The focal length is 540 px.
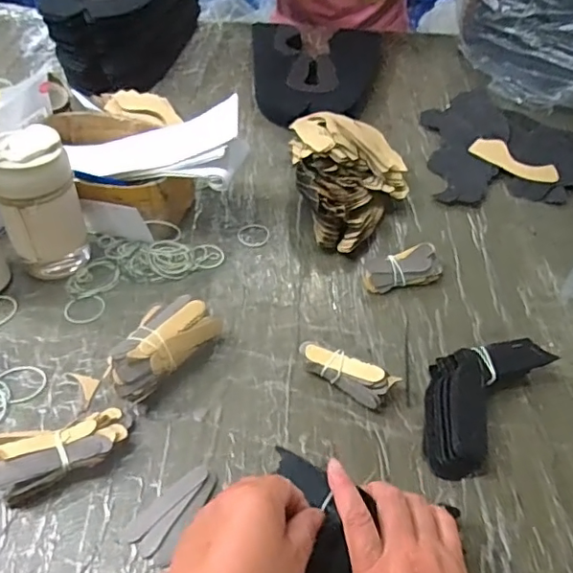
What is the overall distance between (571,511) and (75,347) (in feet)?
1.594

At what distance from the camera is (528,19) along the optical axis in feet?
2.925

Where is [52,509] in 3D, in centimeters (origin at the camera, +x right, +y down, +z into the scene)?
(-19.1, 18.2, 43.9)

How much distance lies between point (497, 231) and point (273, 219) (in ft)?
0.968

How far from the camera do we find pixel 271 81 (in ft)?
3.008

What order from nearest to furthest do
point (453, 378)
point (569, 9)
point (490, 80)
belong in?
point (453, 378) < point (569, 9) < point (490, 80)

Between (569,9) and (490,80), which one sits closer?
(569,9)

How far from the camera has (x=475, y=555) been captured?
42.7 cm

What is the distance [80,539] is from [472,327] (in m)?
0.434

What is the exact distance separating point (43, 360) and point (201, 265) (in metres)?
0.200

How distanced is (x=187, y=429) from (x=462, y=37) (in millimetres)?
925

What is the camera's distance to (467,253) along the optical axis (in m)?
0.678

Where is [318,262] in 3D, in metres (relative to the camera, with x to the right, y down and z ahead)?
(0.039, -0.030, 0.658)

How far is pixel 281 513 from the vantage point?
1.074ft

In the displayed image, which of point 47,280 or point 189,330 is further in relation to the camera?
point 47,280

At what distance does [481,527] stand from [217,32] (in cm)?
97.1

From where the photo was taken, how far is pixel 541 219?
2.361 feet

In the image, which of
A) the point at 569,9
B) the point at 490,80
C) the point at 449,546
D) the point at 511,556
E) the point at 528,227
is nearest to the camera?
the point at 449,546

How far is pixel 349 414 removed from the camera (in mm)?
515

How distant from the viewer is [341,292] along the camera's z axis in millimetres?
625

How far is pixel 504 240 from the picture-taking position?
0.695m

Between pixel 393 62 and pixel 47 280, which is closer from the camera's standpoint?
pixel 47 280

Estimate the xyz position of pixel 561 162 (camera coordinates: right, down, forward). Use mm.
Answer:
(404, -183, 792)
